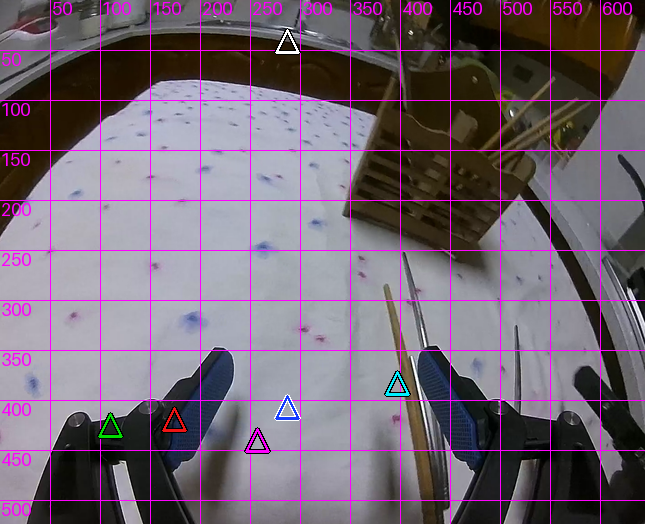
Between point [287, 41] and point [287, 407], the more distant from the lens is point [287, 41].
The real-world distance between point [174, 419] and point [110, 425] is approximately 25 millimetres.
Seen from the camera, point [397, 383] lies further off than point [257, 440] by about 45 millimetres.
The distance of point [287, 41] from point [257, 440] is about 1246 millimetres.
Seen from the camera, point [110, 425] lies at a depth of 58 millimetres.
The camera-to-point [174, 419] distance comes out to 65 millimetres.
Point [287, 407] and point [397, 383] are 77 millimetres apart.
